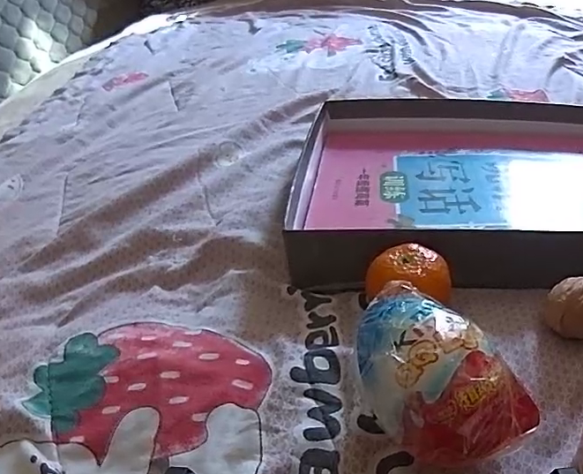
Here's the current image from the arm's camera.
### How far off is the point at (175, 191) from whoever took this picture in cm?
39.7 cm

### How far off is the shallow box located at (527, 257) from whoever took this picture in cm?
26.6 cm

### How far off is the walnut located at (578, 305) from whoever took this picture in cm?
21.9 cm

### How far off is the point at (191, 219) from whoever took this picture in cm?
36.9 cm

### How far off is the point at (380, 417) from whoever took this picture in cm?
18.6 cm

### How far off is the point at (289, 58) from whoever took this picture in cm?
68.4 cm

